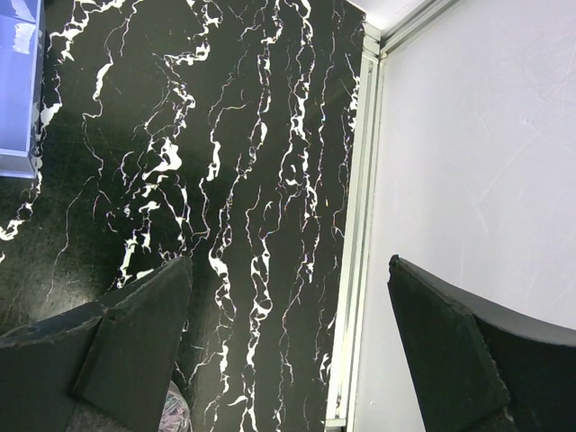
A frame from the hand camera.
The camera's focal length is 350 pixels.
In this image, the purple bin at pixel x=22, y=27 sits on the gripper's left.
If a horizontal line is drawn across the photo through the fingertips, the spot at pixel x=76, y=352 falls below it.
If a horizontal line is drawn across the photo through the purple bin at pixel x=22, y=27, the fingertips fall below it.
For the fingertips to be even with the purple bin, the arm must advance 30.0 centimetres.
